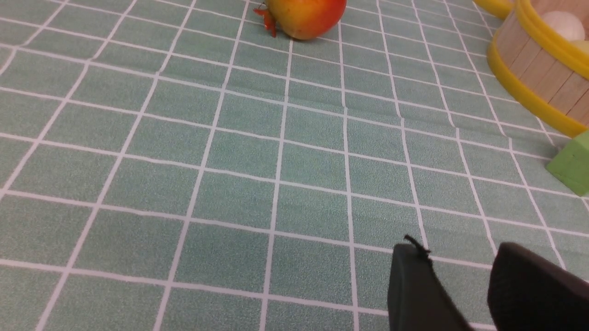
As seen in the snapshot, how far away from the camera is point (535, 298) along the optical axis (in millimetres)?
95

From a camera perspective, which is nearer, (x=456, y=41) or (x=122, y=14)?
(x=122, y=14)

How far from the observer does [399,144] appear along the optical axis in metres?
0.33

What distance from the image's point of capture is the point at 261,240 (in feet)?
0.79

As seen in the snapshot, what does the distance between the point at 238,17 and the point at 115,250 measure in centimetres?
26.7

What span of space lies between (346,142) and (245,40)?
14.3cm

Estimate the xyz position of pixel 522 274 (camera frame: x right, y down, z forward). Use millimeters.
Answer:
(54, 25, 99)

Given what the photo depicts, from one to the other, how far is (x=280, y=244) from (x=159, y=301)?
0.233ft

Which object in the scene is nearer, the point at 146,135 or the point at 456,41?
the point at 146,135

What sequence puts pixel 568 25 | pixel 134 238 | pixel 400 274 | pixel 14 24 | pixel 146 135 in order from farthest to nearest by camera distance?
pixel 568 25 → pixel 14 24 → pixel 146 135 → pixel 134 238 → pixel 400 274

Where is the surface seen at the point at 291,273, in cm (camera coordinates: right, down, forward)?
(-0.3, 5.7, 23.1)

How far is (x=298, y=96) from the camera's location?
1.110 ft

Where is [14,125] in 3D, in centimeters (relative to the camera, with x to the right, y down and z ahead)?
(-17.3, -2.7, 25.5)

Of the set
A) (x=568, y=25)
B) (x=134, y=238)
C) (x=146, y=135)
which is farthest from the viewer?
(x=568, y=25)

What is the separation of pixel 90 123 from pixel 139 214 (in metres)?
0.08

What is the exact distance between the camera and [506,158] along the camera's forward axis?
0.34m

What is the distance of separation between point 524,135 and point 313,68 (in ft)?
0.65

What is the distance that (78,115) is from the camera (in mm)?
272

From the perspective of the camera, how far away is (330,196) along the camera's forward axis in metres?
0.27

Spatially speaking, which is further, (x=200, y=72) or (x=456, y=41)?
(x=456, y=41)

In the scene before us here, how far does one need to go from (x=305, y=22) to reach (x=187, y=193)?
0.19 m

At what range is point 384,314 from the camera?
0.23 m

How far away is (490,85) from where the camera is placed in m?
0.42
